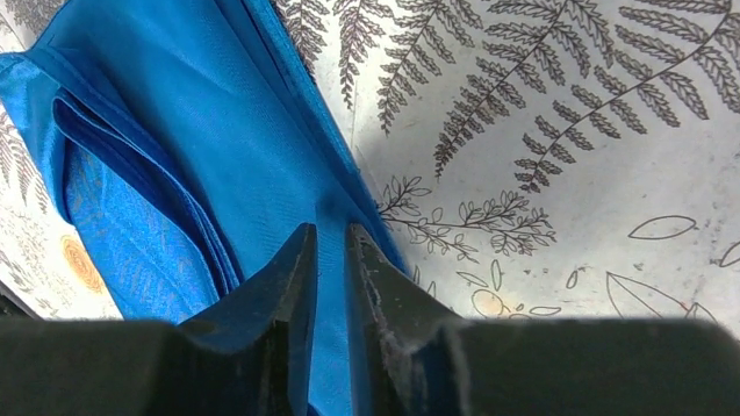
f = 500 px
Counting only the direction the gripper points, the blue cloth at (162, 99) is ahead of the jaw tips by 51 mm.
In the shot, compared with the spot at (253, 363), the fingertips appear higher.
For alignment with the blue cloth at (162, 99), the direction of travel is left.
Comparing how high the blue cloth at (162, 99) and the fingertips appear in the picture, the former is higher.
